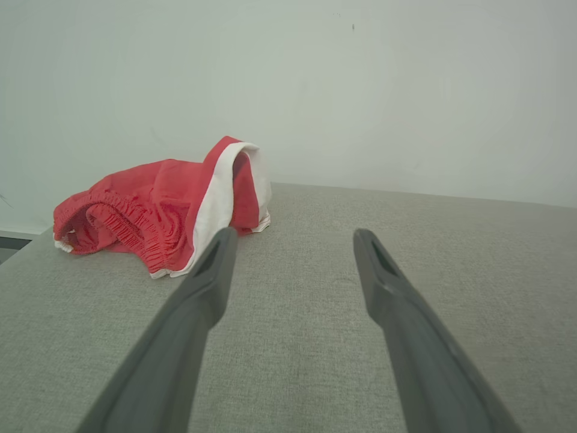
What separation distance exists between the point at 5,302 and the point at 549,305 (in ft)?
1.613

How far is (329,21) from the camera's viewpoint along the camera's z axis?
522mm

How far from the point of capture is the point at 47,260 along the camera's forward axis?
303 mm

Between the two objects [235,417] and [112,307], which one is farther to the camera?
[112,307]

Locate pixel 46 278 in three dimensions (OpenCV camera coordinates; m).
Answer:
(-0.237, 0.061, 0.278)

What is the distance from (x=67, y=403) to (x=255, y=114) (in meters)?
0.545

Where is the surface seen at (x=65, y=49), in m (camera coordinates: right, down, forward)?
(-0.458, -0.345, 0.567)

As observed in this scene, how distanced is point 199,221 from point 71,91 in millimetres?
585

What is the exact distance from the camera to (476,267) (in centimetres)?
30.0

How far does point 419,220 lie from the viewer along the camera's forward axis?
15.09 inches

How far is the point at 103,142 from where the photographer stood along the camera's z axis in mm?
658

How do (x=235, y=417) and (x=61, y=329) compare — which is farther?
(x=61, y=329)

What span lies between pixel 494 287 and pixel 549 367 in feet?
0.256

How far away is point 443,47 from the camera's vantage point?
53.2 centimetres

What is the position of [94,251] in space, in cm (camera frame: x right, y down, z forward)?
(-20.5, 3.7, 30.4)

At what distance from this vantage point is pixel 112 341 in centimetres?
22.2

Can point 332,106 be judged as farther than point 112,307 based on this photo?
Yes

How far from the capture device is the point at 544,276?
0.966ft

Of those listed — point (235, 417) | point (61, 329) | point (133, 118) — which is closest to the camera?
point (235, 417)

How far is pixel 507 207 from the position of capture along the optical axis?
0.444 meters

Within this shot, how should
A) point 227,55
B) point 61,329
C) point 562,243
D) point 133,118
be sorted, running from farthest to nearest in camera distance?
point 133,118, point 227,55, point 562,243, point 61,329

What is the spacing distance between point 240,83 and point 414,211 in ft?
1.359

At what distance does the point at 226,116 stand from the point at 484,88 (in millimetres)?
517
